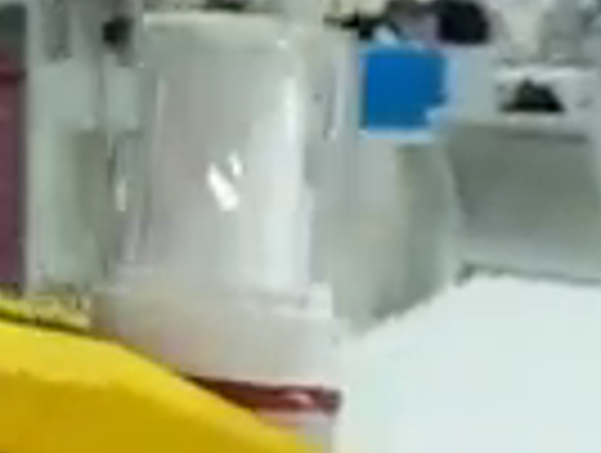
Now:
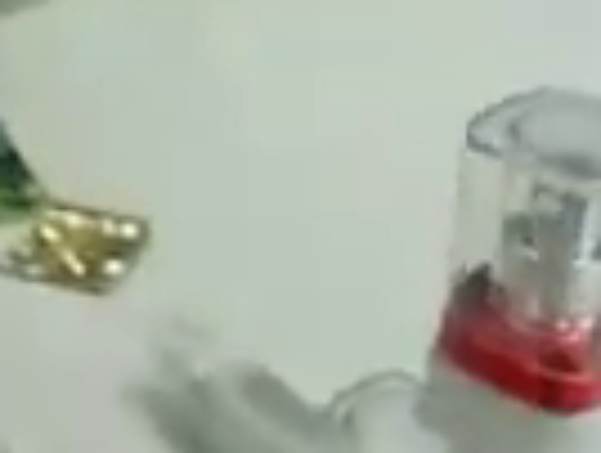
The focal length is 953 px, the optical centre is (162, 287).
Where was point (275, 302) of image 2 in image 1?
out of view
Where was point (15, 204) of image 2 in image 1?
out of view
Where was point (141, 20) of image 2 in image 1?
out of view
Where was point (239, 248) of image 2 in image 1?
out of view
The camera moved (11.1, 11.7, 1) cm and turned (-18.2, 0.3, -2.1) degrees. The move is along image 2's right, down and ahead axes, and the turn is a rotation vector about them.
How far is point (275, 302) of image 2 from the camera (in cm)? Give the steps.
Match in image 1: out of view, so can't triangulate
Depth ≈ 41.9 cm
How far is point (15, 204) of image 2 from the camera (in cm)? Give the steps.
Match in image 1: out of view, so can't triangulate
Depth ≈ 50.1 cm
